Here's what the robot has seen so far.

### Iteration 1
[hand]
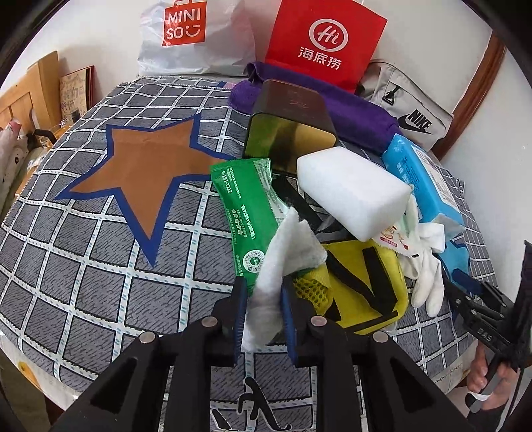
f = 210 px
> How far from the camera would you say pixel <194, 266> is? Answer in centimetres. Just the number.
13.1

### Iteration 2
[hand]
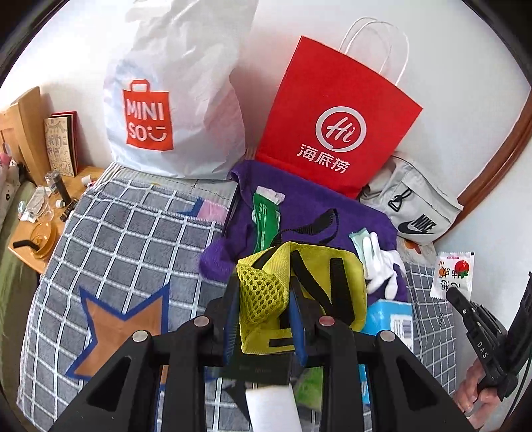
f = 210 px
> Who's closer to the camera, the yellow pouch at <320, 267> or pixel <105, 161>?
yellow pouch at <320, 267>
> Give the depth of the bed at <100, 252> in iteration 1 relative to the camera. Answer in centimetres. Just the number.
11.6
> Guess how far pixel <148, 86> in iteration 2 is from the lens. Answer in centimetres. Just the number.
16.3
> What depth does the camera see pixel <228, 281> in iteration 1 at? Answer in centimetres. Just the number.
13.2
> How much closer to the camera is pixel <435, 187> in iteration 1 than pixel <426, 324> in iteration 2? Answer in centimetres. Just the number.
13.3
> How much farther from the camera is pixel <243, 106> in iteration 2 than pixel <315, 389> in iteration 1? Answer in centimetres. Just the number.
24.8
